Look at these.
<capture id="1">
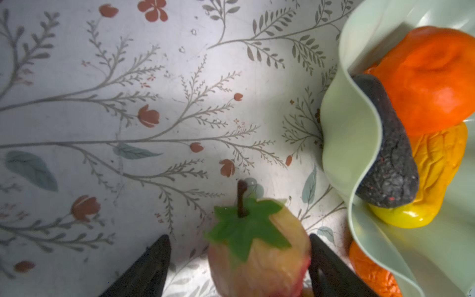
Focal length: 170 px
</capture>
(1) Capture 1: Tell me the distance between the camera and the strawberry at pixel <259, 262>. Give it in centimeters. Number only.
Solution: 6.7
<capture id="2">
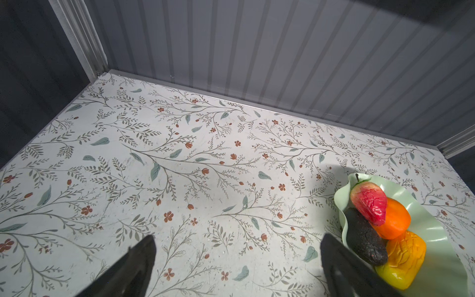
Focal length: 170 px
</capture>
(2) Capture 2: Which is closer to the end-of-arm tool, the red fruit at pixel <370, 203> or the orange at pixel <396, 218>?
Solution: red fruit
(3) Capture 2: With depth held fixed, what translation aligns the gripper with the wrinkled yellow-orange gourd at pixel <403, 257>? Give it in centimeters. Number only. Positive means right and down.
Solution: 29.1, 20.0
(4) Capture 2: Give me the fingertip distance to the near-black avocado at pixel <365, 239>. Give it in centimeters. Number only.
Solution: 31.3
